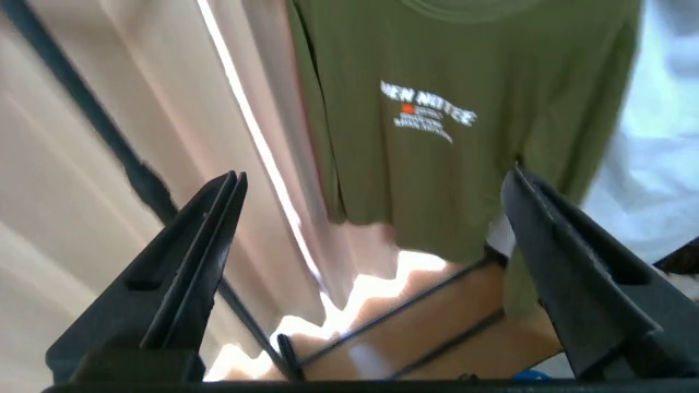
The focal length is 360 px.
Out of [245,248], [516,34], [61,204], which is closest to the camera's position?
[516,34]

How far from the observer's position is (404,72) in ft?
1.614

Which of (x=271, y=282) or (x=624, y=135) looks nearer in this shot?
(x=624, y=135)

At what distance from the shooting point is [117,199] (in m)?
0.586

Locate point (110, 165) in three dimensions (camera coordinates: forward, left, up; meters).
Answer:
(0.529, 0.354, 0.049)

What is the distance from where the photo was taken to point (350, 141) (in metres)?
0.635

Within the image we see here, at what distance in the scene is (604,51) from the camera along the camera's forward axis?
1.149 feet

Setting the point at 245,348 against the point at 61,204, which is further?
the point at 245,348

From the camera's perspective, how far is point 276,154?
0.652 metres

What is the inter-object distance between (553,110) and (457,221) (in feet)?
0.947

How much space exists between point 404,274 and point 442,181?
579 mm

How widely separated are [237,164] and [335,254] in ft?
1.312

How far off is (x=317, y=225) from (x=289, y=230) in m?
0.069

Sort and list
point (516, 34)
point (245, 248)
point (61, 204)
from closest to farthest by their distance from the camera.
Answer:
point (516, 34), point (61, 204), point (245, 248)

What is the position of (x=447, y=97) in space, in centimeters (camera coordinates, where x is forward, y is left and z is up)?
(48.9, -14.0, 13.8)

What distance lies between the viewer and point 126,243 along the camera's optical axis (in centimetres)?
66.1

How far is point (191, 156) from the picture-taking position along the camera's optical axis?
25.29 inches

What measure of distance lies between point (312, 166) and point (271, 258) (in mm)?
250

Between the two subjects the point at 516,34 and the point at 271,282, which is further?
the point at 271,282

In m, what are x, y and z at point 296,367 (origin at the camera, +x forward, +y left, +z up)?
(1.027, 0.144, -0.494)

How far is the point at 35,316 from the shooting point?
63.1 cm

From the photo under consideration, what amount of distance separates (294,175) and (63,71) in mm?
429

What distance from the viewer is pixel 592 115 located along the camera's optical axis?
0.401 m
